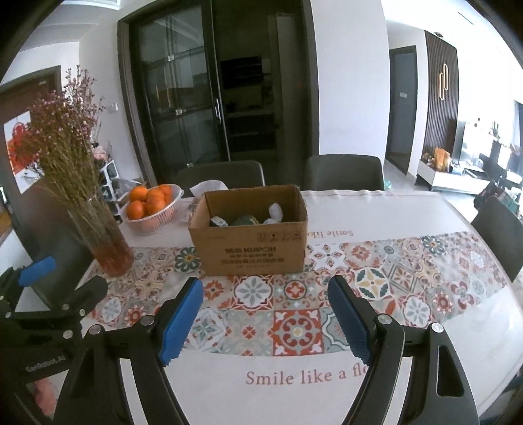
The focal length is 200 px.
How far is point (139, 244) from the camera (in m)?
0.584
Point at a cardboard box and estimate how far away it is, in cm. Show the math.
Position in the image: (255, 248)
Edge pixels: (191, 235), (306, 227)
Span in the image = √((306 - 191)² + (235 - 227)²) = 115 px
Actual span ≈ 22.8 cm
Depth = focal length × actual span / span in the image = 200 × 22.8 / 115 = 39.7 cm
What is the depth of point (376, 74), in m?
1.015
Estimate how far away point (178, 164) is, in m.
1.681
